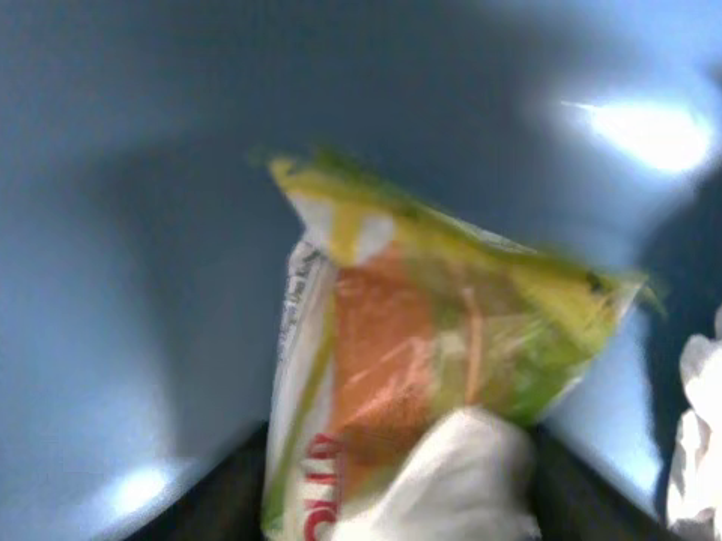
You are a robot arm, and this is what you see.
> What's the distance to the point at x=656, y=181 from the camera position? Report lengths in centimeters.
Approx. 9.1 centimeters
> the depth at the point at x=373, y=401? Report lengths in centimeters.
Approx. 7.2 centimeters
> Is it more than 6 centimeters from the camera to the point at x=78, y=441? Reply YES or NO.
YES
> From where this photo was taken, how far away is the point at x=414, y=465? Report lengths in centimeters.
Approx. 7.0 centimeters
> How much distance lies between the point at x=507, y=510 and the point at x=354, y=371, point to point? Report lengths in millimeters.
Approx. 30 millimeters
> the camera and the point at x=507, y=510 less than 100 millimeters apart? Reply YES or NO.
YES
